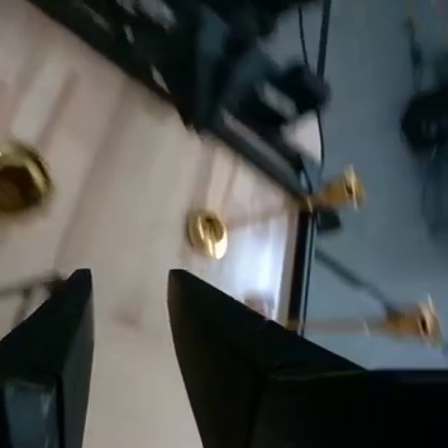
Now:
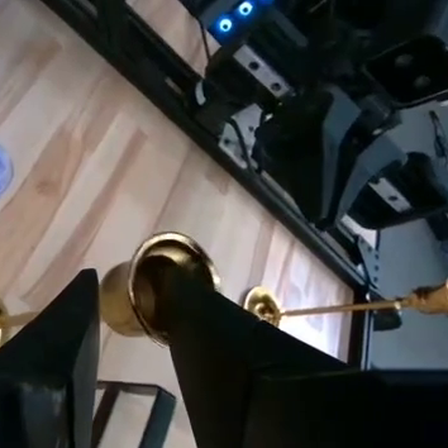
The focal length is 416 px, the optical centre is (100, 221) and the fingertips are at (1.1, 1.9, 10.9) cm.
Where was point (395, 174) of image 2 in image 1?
[282, 81]
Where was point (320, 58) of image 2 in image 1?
out of view
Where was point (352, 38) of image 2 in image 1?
out of view
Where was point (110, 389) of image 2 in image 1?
[28, 287]
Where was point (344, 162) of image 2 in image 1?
[219, 71]
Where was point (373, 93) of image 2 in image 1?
[242, 6]
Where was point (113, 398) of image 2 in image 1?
[29, 291]
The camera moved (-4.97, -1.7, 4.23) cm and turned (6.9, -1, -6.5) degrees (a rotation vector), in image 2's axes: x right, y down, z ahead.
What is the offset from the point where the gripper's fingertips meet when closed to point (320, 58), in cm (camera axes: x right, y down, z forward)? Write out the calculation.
Match in image 1: out of view, so can't triangulate
Depth by eye ≈ 27.4 cm
Right of the camera ≈ 14.7 cm
Down from the camera ≈ -10.8 cm
Offset = (right, down, depth) − fingertips = (14.7, -10.8, 27.4) − (1.1, 1.9, 10.9) = (13.6, -12.7, 16.5) cm
Would the fingertips close on that exact spot? no
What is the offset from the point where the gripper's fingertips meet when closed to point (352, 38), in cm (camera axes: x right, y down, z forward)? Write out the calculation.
Match in image 1: out of view, so can't triangulate
Depth by eye ≈ 27.0 cm
Right of the camera ≈ 16.6 cm
Down from the camera ≈ -12.0 cm
Offset = (right, down, depth) − fingertips = (16.6, -12.0, 27.0) − (1.1, 1.9, 10.9) = (15.5, -13.9, 16.1) cm
Would the fingertips close on that exact spot? no
